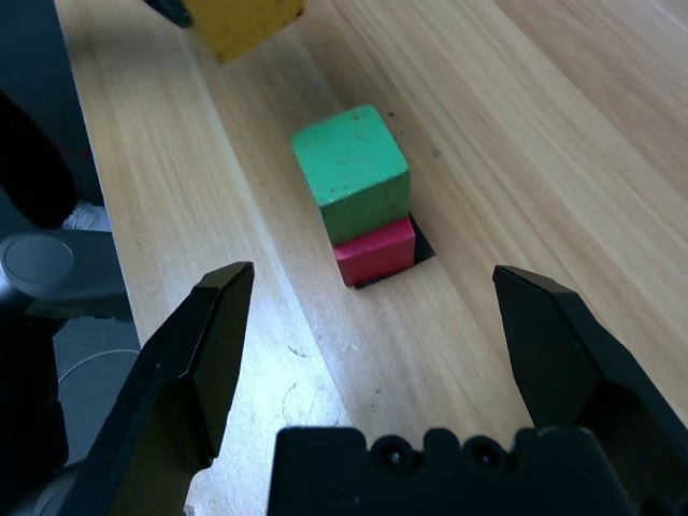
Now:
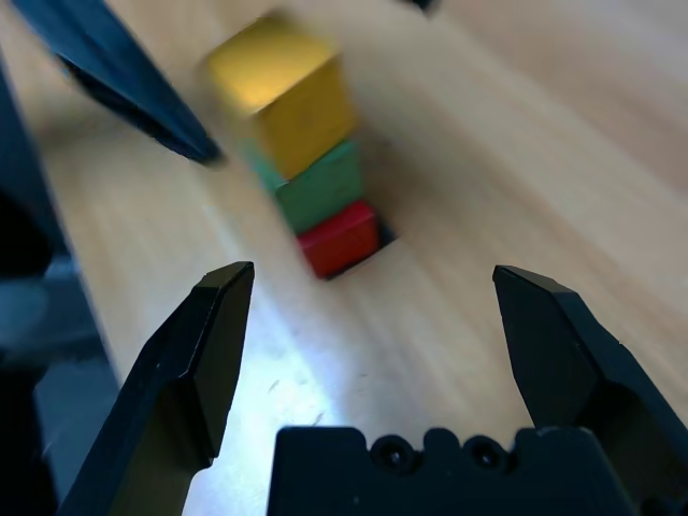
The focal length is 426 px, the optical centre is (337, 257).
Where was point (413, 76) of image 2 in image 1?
[472, 85]
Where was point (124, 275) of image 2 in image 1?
[156, 252]
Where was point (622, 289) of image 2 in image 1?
[659, 345]
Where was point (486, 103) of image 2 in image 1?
[545, 125]
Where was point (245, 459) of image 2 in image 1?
[256, 454]
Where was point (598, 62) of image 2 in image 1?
[673, 97]
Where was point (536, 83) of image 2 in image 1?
[602, 111]
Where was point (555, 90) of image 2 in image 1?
[620, 122]
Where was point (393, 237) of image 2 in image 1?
[430, 254]
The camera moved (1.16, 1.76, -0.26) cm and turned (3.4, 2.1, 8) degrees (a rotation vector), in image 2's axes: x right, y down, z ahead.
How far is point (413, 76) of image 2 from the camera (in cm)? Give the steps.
Match in image 1: (472, 85)
Lens distortion: small
Without the rotation = (472, 85) rotated by (-3.4, -2.1, -8) degrees = (430, 100)
Shift in y = 100 − 76 = 24 px
Pixels from centre = 100 − 257 = -157 px
Depth = (focal length × move down − pixels from centre × move ahead) / shift = (426 × 1.76 − (-157) × (-0.26)) / 24 = (749.76 − 40.82) / 24 = 708.94 / 24 = 29.5 cm
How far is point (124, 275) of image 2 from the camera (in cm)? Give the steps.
Match in image 1: (156, 252)
Lens distortion: small
Without the rotation = (156, 252) rotated by (-3.4, -2.1, -8) degrees = (140, 304)
Shift in y = 304 − 275 = 29 px
Pixels from centre = 304 − 257 = 47 px
Depth = (focal length × move down − pixels from centre × move ahead) / shift = (426 × 1.76 − 47 × (-0.26)) / 29 = (749.76 − (-12.22)) / 29 = 761.98 / 29 = 26.3 cm
